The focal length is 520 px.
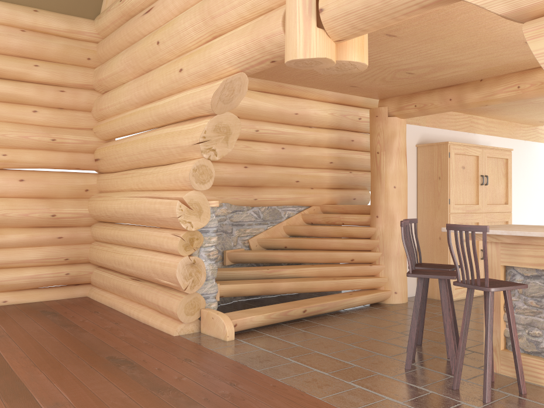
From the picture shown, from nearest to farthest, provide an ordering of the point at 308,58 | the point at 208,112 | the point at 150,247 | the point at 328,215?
the point at 308,58 < the point at 208,112 < the point at 150,247 < the point at 328,215

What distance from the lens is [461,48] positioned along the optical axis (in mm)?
5196

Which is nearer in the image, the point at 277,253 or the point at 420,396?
the point at 420,396

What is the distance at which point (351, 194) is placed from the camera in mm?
9050

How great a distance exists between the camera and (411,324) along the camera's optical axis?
4655mm

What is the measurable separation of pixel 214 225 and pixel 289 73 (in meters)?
2.02

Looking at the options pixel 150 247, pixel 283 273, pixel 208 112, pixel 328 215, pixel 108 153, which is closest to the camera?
pixel 208 112

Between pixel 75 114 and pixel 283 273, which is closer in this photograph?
pixel 283 273

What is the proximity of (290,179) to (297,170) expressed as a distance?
0.83ft

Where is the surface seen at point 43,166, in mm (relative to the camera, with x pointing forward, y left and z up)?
(7913, 3482, 572)

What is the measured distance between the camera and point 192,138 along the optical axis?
18.7 feet

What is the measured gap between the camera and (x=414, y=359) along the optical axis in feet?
16.2

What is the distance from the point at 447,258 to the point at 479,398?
160 inches

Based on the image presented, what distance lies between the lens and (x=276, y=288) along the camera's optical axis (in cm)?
673

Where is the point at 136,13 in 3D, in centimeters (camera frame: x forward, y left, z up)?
(720, 189, 265)

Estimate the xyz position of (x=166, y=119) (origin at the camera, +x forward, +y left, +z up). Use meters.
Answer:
(6.23, 1.27, 1.02)

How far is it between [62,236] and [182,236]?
10.2 ft

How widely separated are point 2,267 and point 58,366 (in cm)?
351

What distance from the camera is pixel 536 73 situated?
590 centimetres

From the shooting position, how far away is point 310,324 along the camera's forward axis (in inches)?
251

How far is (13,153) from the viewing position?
760cm

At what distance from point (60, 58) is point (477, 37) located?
6.04 metres
